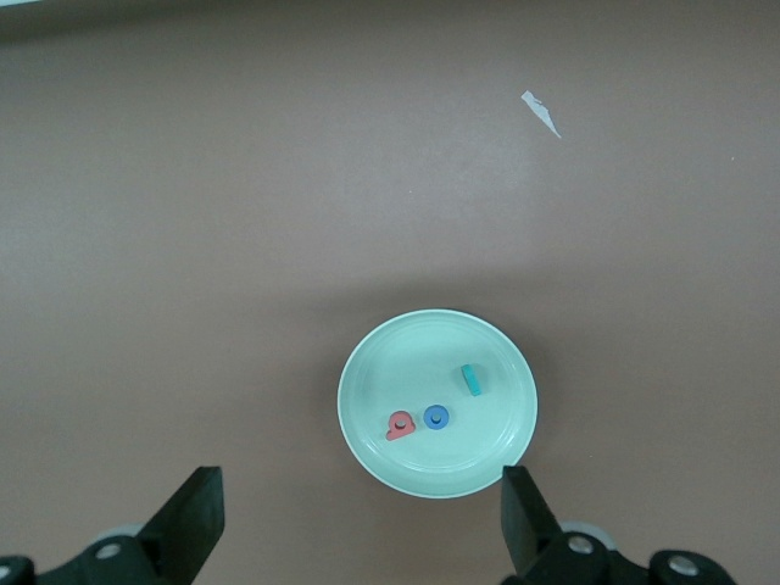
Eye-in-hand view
How far is it from the fingertips to the green plate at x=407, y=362? Write numbers in words.
thirteen inches
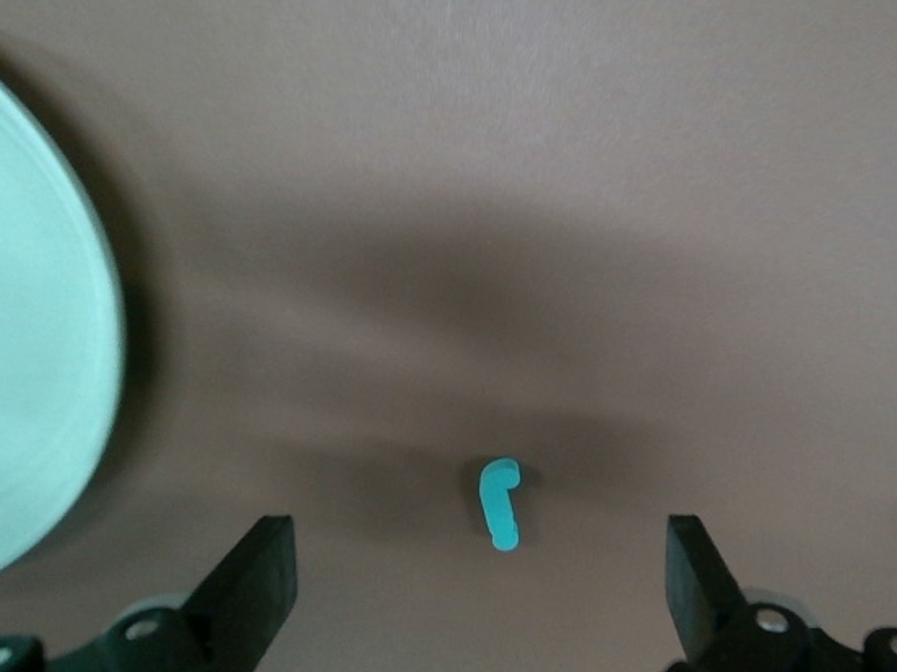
How far is it from the fingertips to the green plate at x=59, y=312? Write numbers in words.
six inches
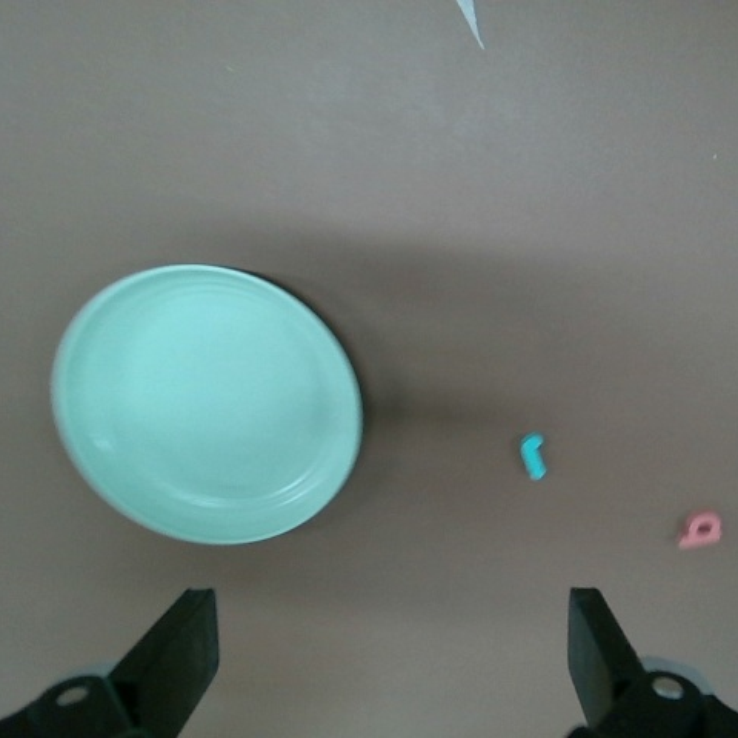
How far is it from the fingertips to the green plate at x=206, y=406? Write numbers in words.
eleven inches
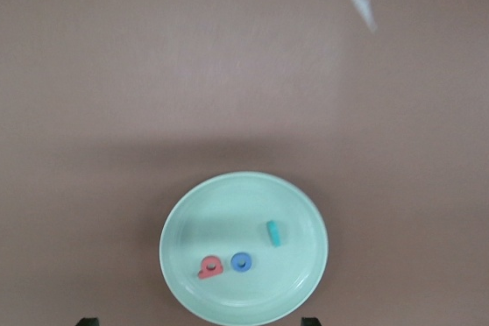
How far is it from the fingertips to the green plate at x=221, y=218? Write numbers in words.
ten inches
